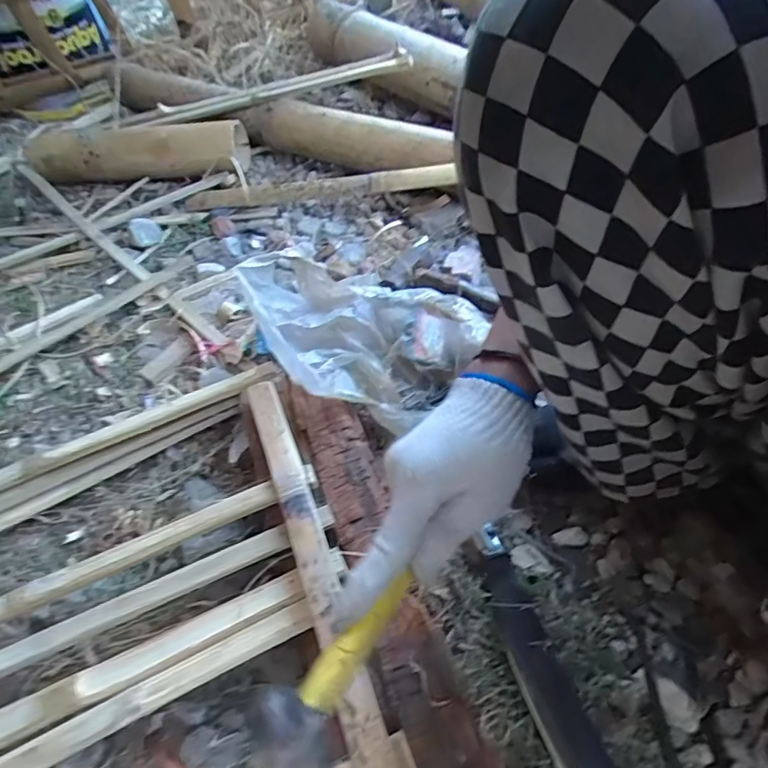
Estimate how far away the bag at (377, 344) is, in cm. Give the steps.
Endpoints: (236, 266), (457, 376)
Real span ≈ 29.3 cm
Span in pixels = sqrt((457 - 236)^2 + (376 - 266)^2) = 247 px
Focal length ≈ 520 px
Depth = focal length * real span / span in pixels = 520 * 29.3 / 247 = 61.7 cm
